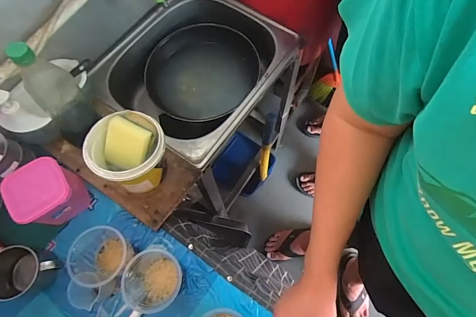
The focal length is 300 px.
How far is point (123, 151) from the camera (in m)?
0.525
